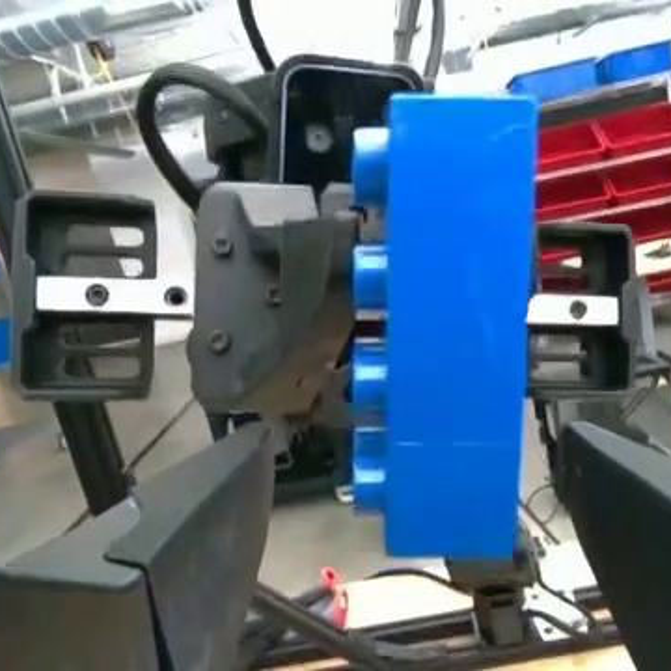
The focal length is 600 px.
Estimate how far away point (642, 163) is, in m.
4.05
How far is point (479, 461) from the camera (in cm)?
8.3
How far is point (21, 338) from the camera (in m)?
0.16
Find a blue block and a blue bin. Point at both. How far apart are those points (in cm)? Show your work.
Blue block: pixel (457, 157), depth ~ 7.7 cm
Blue bin: pixel (634, 64), depth ~ 392.5 cm
Difference across the image ~ 250.3 cm
Depth difference = 392.5 - 7.7 = 384.8 cm
Distance = sqrt(difference across the image**2 + depth difference**2) = sqrt(250.3**2 + 384.8**2) = 459.0 cm
